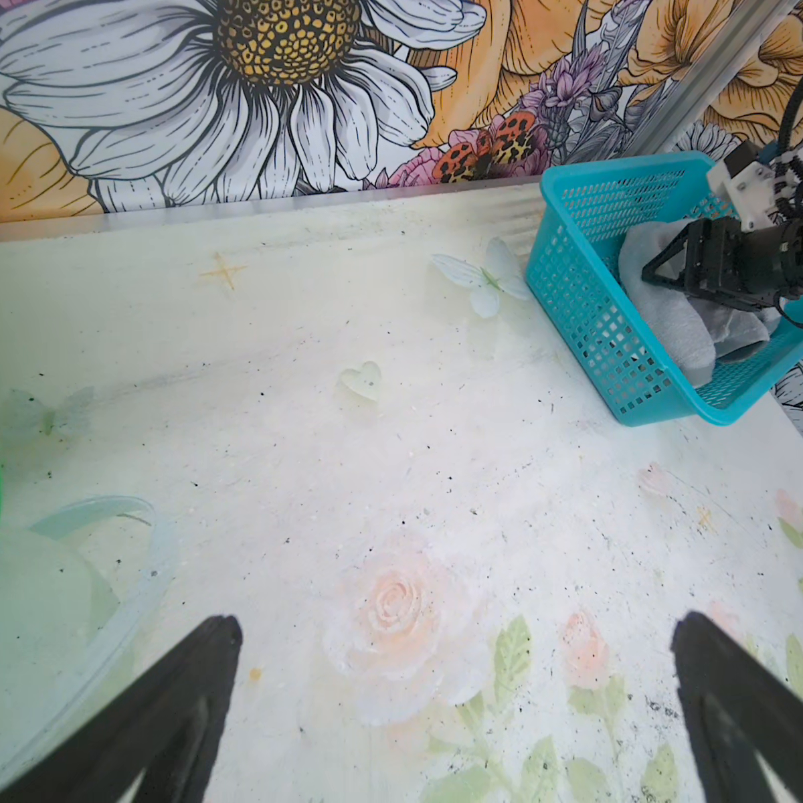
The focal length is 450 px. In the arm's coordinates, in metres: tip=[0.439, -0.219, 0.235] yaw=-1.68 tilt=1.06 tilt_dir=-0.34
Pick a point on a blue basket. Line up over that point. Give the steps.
Blue basket: pixel (590, 278)
Spot straight below the gripper: (314, 673)
Error right in the picture ≈ 0.185 m
Error up in the picture ≈ 0.281 m
Picture right, in the arm's axes = (cos(yaw), sin(yaw)) = (cos(-1.68), sin(-1.68)) = (-0.109, -0.994)
Picture up, in the arm's axes = (-sin(yaw), cos(yaw)) = (0.994, -0.109)
Move = error right * picture right + error up * picture up = 0.185 * (-0.109, -0.994) + 0.281 * (0.994, -0.109) = (0.259, -0.215) m
Target = tip + move = (0.439, -0.219) + (0.259, -0.215) = (0.698, -0.434) m
Distance to move = sqrt(0.259^2 + (-0.215)^2) = 0.337 m
Already lined up (within 0.02 m)? 0.337 >= 0.02, so no
